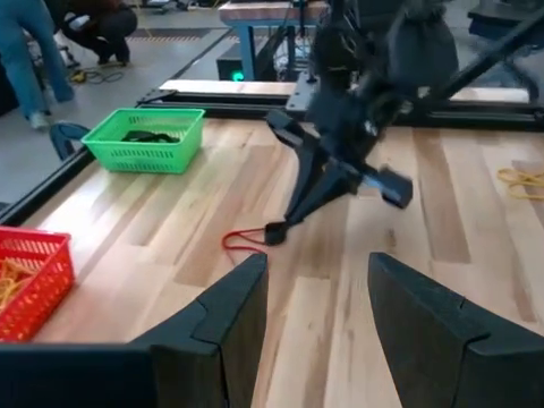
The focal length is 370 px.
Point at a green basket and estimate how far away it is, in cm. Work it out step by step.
Pixel: (124, 156)
Edge pixels: (83, 141), (201, 141)
Apparent size = 201 - 83 = 118 px
True size ≈ 16.4 cm
Distance = focal length * true size / apparent size = 370 * 16.4 / 118 = 51.4 cm
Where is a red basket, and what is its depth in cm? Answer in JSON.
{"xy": [35, 249], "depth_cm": 37.3}
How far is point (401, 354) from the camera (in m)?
0.08
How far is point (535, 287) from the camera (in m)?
0.35
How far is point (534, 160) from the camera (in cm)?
51.8
